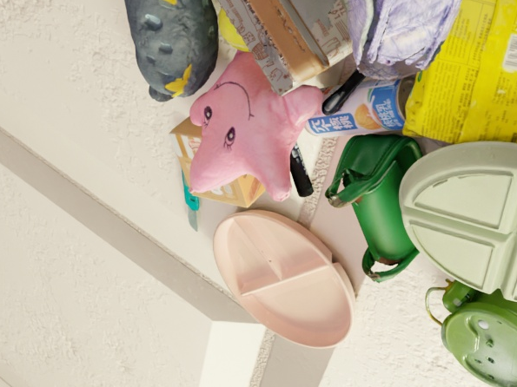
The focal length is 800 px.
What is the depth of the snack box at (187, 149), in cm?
95.5
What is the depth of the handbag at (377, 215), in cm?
82.1
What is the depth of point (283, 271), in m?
1.059
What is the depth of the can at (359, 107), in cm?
81.4
